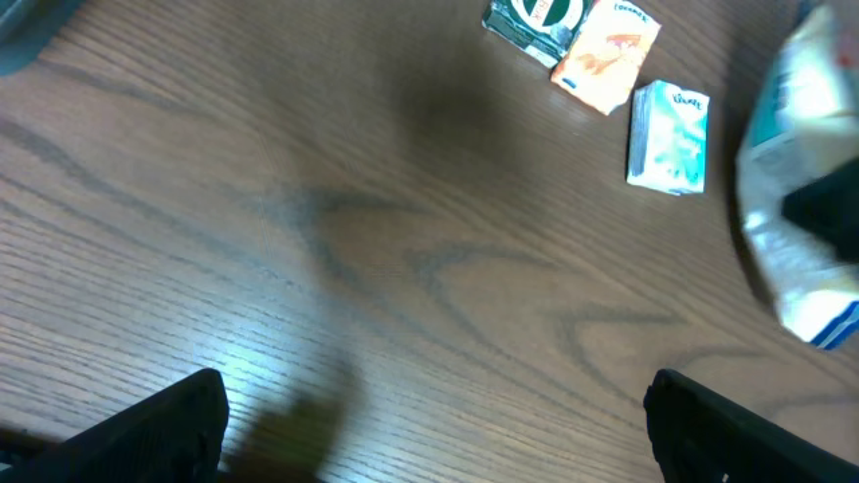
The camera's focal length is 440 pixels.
For a straight-on approach to the snack packet near column 597, row 69, shift the end effector 115 millimetres right and 48 millimetres up.
In the eye-in-hand camera, the up/down gap between the gripper's aim and the green packet near column 534, row 22 is 77 millimetres up.
Along the tool axis, the green packet near column 534, row 22 sits beyond the tool tip by 254 millimetres.
With respect to the gripper tips, the lateral displacement of the green packet near column 534, row 22 is 69 millimetres right.
